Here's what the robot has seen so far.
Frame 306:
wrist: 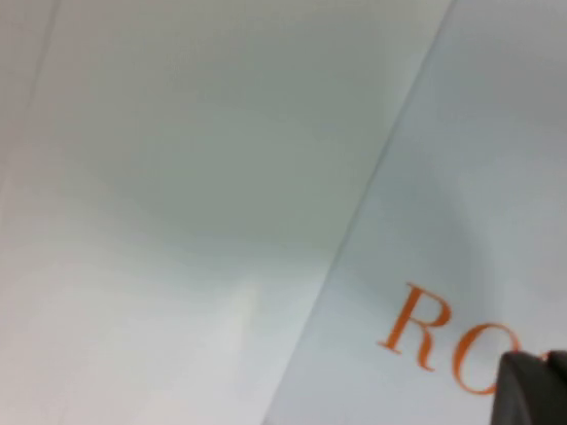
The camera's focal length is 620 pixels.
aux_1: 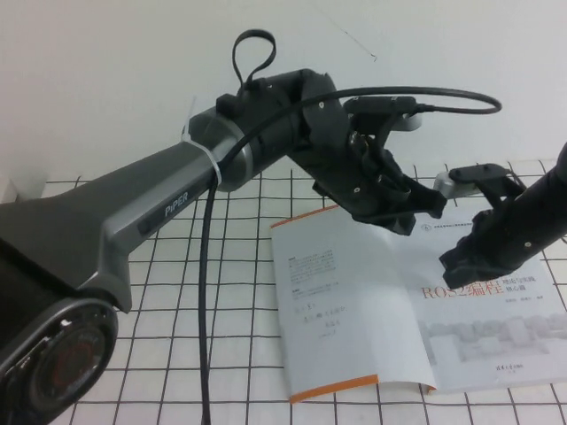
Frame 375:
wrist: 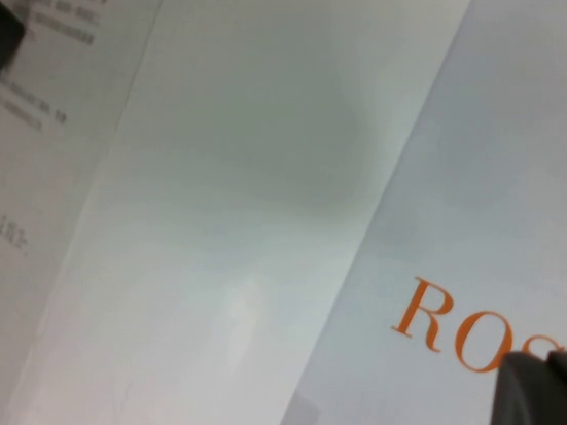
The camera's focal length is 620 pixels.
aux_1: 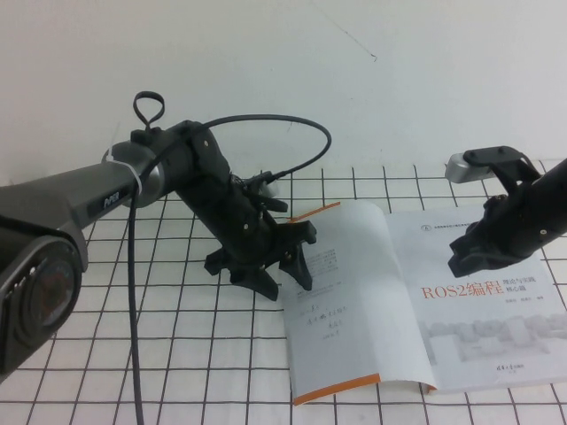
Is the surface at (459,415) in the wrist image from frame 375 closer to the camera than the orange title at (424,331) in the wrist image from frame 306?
no

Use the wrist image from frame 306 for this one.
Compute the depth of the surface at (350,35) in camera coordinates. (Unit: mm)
159

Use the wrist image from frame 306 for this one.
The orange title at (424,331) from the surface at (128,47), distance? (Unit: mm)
113

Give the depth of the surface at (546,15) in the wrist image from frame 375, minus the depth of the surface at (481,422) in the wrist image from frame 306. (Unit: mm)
25

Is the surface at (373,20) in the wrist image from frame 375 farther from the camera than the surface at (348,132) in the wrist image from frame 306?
yes

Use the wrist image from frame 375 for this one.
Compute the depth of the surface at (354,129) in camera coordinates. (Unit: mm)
193

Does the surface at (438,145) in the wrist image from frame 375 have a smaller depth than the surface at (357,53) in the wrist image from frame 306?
no

